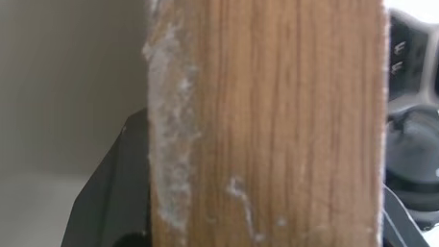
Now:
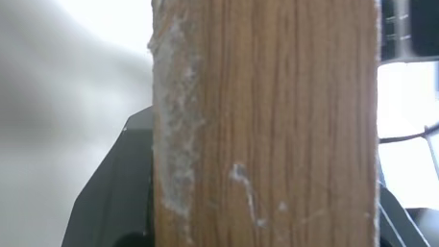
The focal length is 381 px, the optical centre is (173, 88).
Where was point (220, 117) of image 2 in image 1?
moved
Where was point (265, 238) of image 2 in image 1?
moved
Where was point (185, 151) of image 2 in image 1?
moved
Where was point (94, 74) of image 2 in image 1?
hidden
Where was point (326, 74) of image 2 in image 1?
moved
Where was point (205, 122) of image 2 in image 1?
moved
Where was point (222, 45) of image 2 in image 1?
moved
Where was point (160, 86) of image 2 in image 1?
moved
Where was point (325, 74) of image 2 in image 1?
moved
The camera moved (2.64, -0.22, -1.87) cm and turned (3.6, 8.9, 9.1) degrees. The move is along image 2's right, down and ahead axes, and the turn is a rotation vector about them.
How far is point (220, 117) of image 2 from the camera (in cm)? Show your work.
In image 1: it moved, so can't triangulate
Estimated depth ≈ 5.6 cm
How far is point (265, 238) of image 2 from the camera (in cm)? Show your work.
In image 1: it moved, so can't triangulate
Estimated depth ≈ 5.5 cm
